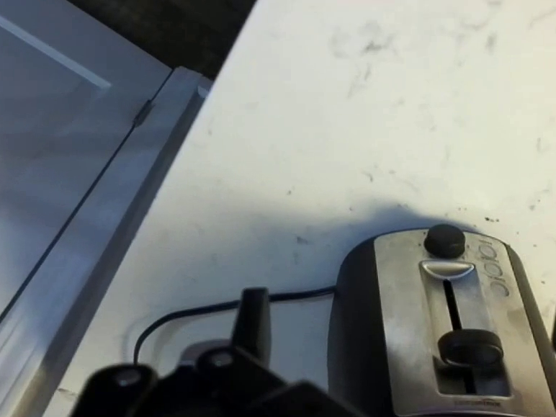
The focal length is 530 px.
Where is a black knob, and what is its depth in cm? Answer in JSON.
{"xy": [444, 242], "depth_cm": 37.4}
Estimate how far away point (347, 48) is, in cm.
34.3
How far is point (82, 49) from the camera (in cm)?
112.1
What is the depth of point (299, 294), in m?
0.47
